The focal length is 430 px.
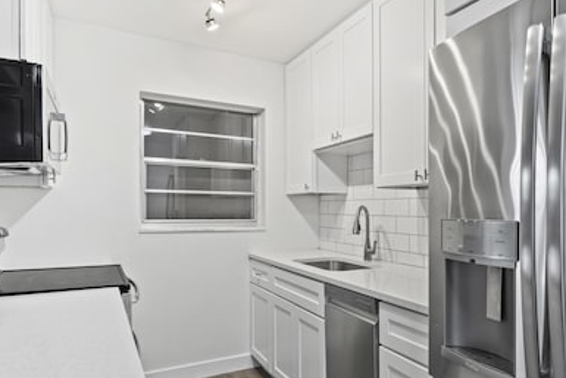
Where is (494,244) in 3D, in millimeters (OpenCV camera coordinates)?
(510, 134, 972)

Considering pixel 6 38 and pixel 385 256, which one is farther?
pixel 385 256

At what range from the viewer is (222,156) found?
3573mm

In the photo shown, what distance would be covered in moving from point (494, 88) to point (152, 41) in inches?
108

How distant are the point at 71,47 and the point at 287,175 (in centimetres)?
171

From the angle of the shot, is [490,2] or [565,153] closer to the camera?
[565,153]

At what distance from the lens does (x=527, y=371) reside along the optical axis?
2.86ft

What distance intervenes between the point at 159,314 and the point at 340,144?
1.74 meters

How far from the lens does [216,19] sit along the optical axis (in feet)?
9.47

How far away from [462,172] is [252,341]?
2635mm

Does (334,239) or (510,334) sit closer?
(510,334)

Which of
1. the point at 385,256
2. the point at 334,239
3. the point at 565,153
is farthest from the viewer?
the point at 334,239

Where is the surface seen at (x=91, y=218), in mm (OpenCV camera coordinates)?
(-1245, 200, 3014)

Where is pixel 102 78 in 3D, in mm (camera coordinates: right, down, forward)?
(-1188, -735, 3074)

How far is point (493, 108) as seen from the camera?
1.02 metres

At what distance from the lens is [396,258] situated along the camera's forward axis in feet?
8.68

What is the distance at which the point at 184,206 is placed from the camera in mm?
3420

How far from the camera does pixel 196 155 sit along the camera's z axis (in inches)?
137

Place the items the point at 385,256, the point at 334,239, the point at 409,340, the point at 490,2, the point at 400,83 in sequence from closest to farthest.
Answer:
the point at 490,2 < the point at 409,340 < the point at 400,83 < the point at 385,256 < the point at 334,239

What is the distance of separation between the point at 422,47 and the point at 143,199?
2196 millimetres

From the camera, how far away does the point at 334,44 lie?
287cm

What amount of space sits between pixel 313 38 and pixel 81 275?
85.1 inches

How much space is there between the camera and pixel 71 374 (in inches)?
37.6
